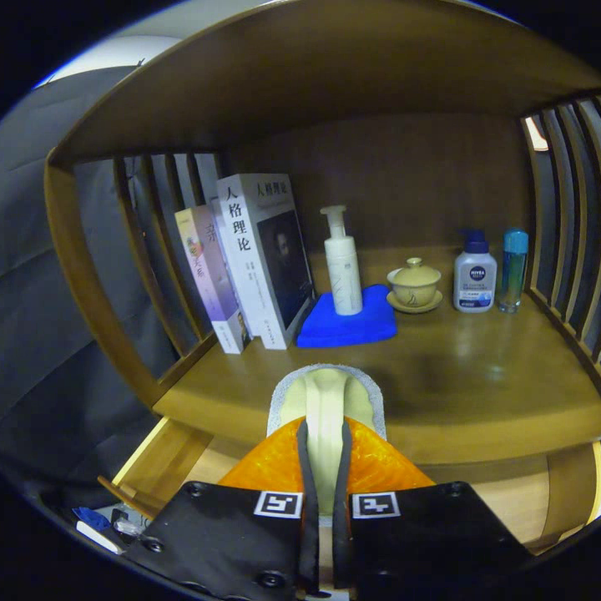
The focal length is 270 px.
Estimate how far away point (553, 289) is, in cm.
29.7
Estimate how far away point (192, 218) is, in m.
0.282
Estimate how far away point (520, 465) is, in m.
0.229
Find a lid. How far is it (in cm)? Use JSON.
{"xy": [415, 274], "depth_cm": 38.3}
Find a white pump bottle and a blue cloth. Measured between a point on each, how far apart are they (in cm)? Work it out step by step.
White pump bottle: pixel (341, 257), depth ≈ 37.0 cm
Blue cloth: pixel (330, 330), depth ≈ 36.3 cm
Gap across the image ≈ 11.6 cm
Depth gap = 37.0 - 36.3 = 0.7 cm
Straight-line distance = sqrt(gap across the image^2 + depth gap^2) = sqrt(11.6^2 + 0.7^2) = 11.6 cm
